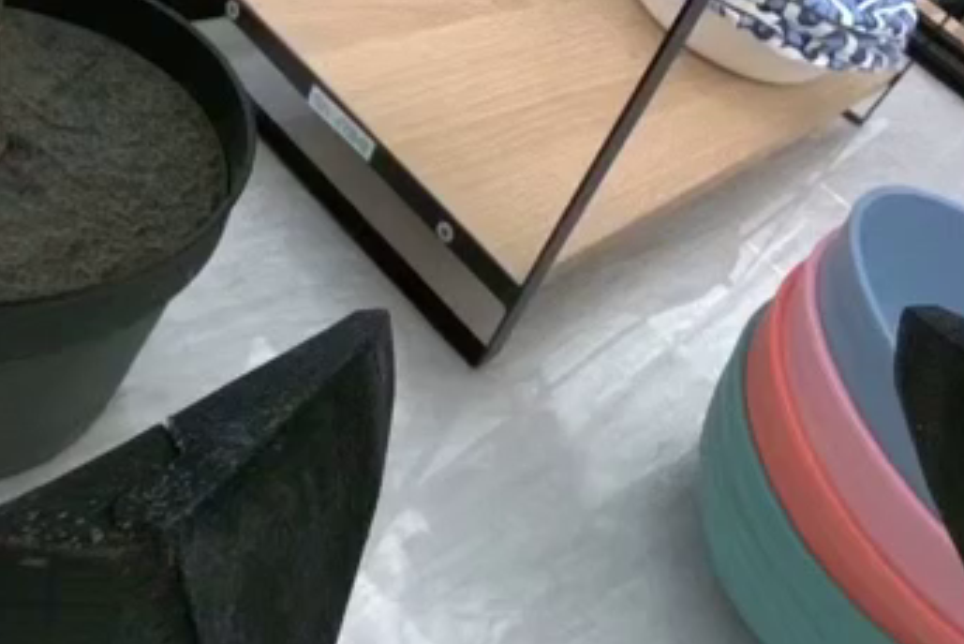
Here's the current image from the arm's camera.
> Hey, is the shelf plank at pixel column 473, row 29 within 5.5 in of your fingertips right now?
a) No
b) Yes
a
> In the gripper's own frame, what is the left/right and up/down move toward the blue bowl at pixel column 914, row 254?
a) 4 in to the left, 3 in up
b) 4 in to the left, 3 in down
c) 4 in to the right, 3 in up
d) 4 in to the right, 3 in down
d
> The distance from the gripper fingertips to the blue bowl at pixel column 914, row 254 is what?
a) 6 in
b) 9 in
b
